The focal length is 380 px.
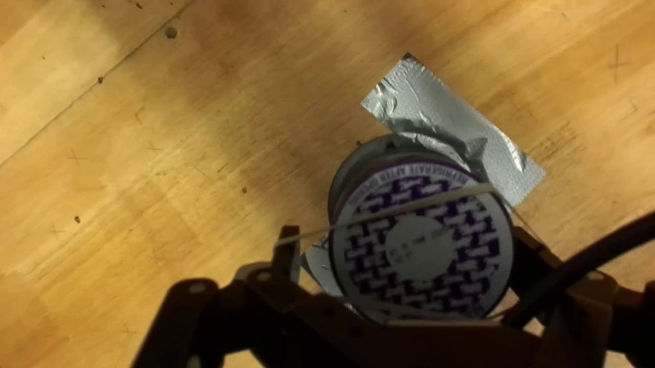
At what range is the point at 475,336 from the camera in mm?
92

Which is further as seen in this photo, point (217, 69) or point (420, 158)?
point (217, 69)

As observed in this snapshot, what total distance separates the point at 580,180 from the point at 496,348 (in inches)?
8.36

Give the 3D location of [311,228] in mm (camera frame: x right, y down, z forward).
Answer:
(-13, 31, 278)

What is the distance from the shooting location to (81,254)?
0.30 meters

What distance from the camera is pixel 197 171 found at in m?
0.29

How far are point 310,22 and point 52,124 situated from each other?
22.3cm

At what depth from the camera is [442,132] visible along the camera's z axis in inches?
10.28

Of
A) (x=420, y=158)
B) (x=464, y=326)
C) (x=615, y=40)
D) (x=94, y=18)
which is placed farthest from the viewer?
(x=94, y=18)

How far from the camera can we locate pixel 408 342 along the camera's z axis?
84 mm

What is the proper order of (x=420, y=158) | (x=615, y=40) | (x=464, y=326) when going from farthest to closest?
1. (x=615, y=40)
2. (x=420, y=158)
3. (x=464, y=326)

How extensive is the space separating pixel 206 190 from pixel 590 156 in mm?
272

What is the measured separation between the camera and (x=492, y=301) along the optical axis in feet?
0.43

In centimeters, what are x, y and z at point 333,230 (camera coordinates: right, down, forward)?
(0.2, 1.6, 13.7)

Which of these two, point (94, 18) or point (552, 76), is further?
point (94, 18)

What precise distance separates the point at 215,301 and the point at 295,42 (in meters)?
0.22

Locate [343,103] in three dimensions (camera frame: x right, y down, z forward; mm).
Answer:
(11, -60, 271)

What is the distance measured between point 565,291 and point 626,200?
0.644 ft

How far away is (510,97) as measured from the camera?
25.5 centimetres

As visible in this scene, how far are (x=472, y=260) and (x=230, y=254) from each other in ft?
0.66

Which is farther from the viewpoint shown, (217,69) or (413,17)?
(217,69)

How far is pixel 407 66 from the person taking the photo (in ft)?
0.86

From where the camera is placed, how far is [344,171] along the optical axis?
0.869ft
